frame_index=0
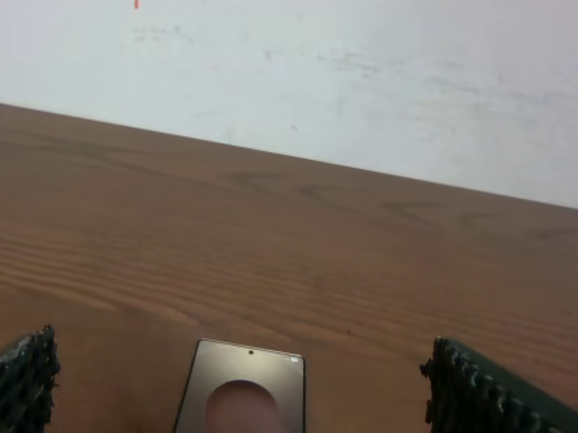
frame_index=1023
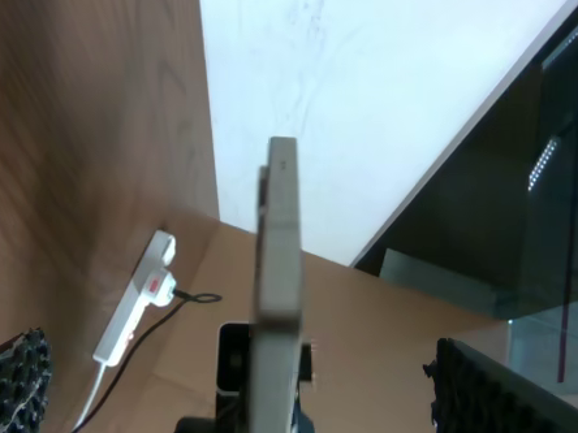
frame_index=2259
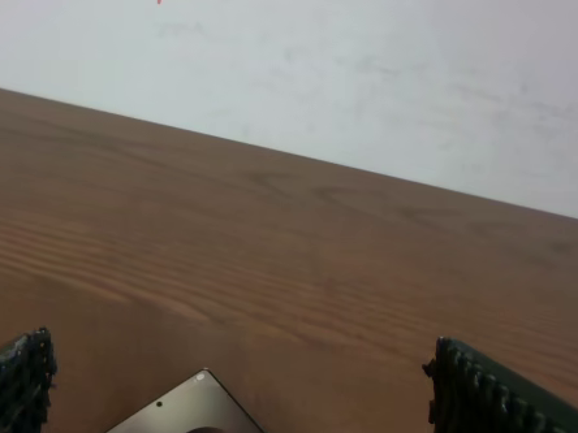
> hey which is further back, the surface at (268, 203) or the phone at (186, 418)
Comparing the surface at (268, 203) with the phone at (186, 418), the object at greater depth is the surface at (268, 203).
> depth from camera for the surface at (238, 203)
The camera's distance to the surface at (238, 203) comes out to 18.4 inches.
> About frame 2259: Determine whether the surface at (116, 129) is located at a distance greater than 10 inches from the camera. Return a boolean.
True
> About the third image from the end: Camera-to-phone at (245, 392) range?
From where the picture was taken, the phone at (245, 392) is about 11.0 inches away.
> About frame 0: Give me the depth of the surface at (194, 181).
The camera is separated from the surface at (194, 181) by 19.9 inches.
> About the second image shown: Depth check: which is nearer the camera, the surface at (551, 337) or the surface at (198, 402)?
Out of the surface at (551, 337) and the surface at (198, 402), closest to the camera is the surface at (198, 402).
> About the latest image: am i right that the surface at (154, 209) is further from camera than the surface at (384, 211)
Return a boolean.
False
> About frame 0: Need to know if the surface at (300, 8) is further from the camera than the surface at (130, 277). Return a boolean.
True
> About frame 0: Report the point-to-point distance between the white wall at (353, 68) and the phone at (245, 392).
The phone at (245, 392) lies at a distance from the white wall at (353, 68) of about 17.2 inches.
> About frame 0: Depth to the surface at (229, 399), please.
The depth of the surface at (229, 399) is 10.8 inches.
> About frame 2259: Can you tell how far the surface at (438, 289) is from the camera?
From where the picture was taken, the surface at (438, 289) is about 16.7 inches away.
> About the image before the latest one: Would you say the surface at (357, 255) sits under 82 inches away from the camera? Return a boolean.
True
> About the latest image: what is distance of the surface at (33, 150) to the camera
Along the camera's viewing axis, the surface at (33, 150) is 18.0 inches out.
